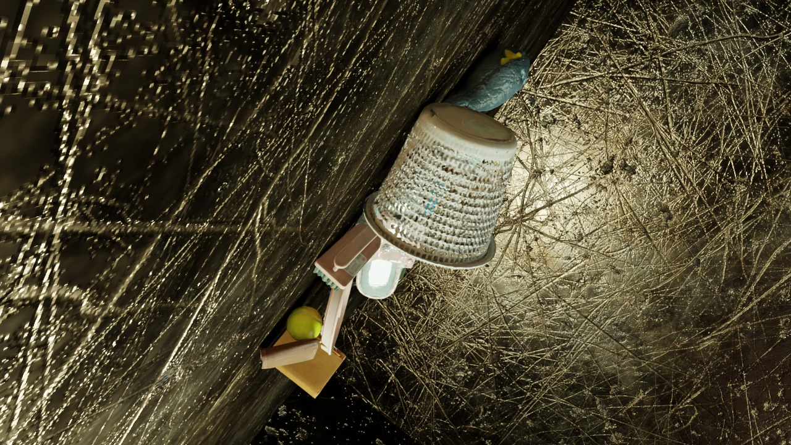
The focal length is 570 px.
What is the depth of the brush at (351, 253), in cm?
94.3
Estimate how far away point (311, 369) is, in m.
1.124
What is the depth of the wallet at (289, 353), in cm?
103.0
